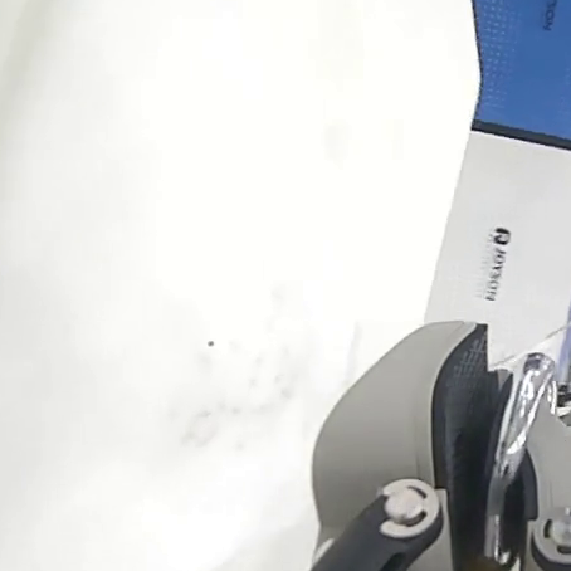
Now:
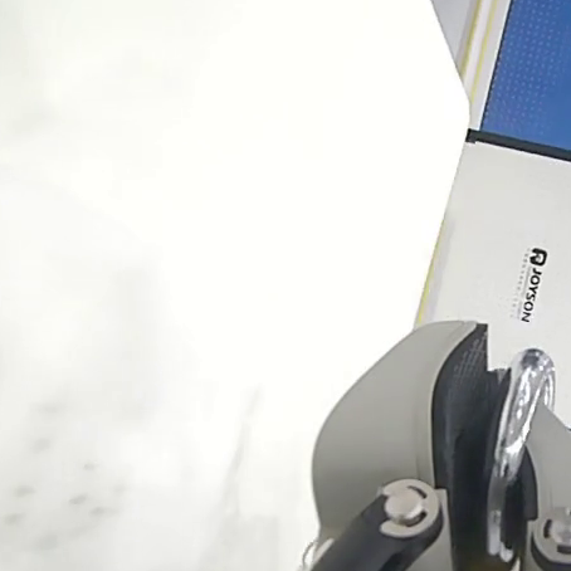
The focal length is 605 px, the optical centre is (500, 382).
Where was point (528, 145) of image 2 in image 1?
[488, 125]
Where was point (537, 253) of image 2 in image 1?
[500, 232]
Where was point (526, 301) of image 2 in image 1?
[490, 280]
